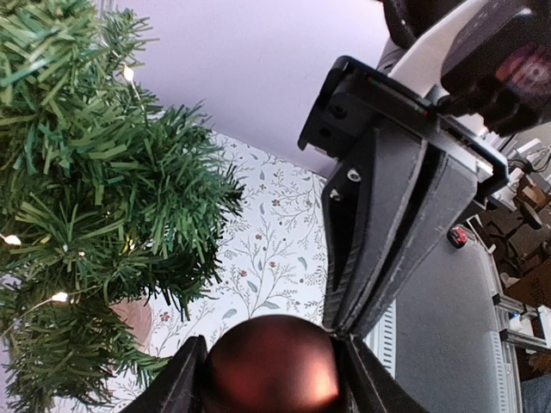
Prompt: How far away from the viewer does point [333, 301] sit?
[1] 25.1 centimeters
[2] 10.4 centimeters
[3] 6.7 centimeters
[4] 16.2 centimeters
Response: [2] 10.4 centimeters

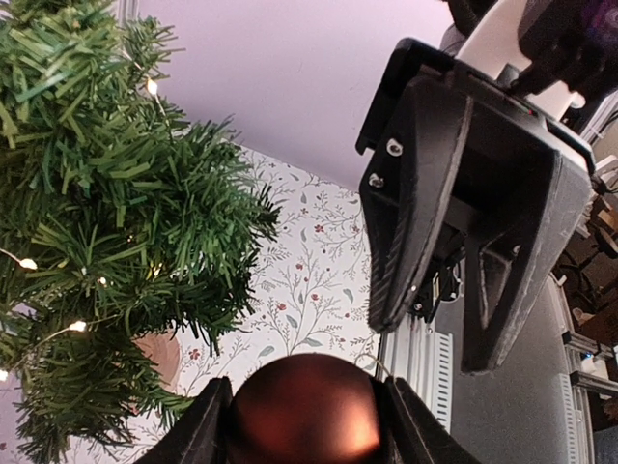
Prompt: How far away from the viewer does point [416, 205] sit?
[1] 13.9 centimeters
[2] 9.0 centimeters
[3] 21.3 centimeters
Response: [2] 9.0 centimeters

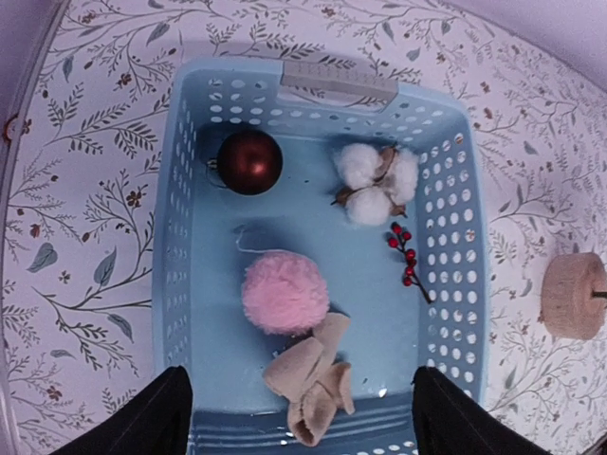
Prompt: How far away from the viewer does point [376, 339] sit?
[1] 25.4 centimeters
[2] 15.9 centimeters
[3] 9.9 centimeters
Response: [1] 25.4 centimeters

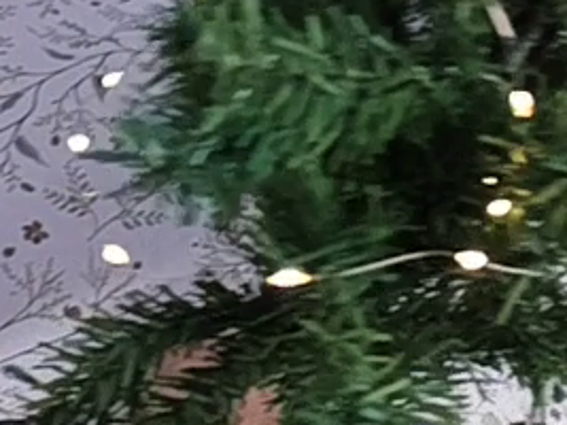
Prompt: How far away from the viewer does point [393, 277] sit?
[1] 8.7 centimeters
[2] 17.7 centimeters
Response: [2] 17.7 centimeters

